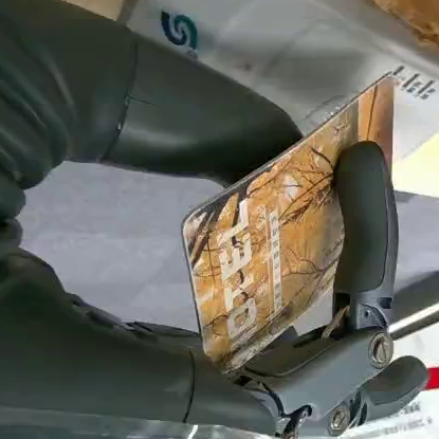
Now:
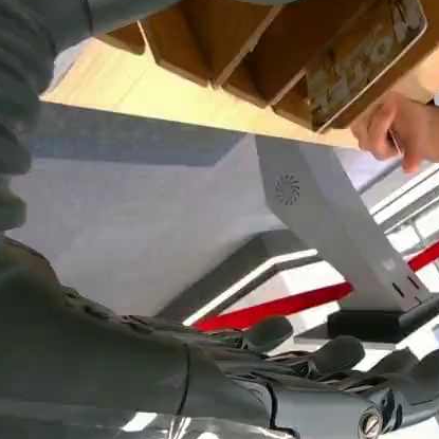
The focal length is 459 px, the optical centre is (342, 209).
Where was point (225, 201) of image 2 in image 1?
[411, 236]
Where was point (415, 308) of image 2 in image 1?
out of view
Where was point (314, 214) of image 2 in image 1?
out of view
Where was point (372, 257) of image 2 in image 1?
out of view
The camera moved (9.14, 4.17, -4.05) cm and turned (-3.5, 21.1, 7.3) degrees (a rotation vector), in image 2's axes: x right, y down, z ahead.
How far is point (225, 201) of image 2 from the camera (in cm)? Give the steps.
Match in image 1: (411, 236)
Lens distortion: small
Corrected for the turn = (411, 236) rotated by (3.5, -21.1, -7.3) degrees = (241, 210)
Shift in x = 241 - 225 = 16 px
Pixels from centre = 241 - 342 = -101 px
Depth = (focal length * move right - pixels from centre * move ahead) / shift = (459 * 9.14 - (-101) * (-4.05)) / 16 = (4195.26 - 409.05) / 16 = 3786.21 / 16 = 236.6 cm
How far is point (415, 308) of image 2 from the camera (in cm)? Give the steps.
Match in image 1: out of view, so can't triangulate
Depth by eye: about 117.7 cm
